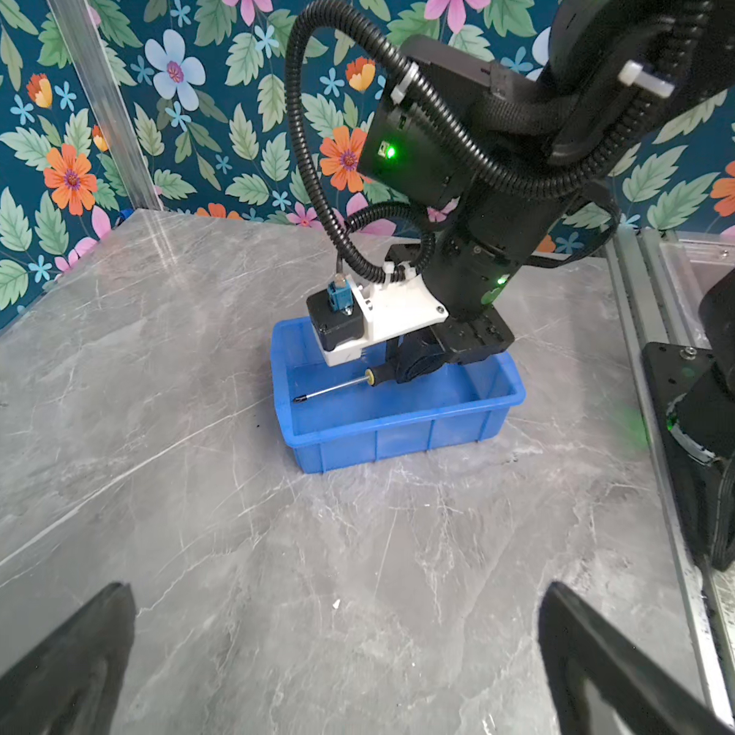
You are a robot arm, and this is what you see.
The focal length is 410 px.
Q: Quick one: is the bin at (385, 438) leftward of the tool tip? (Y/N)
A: N
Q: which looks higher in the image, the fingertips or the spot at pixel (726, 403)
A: In the image, the spot at pixel (726, 403) appears higher than the fingertips.
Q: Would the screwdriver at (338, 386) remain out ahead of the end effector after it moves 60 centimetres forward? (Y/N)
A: N
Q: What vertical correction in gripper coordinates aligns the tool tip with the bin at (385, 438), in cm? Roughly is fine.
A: The gripper should go 12 centimetres down.
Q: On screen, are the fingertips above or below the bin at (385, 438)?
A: In the frame, the fingertips are below the bin at (385, 438).
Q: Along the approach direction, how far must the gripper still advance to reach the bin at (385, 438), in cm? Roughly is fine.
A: Around 22 centimetres to go.
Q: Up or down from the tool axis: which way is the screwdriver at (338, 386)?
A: It's down in the gripper's frame.
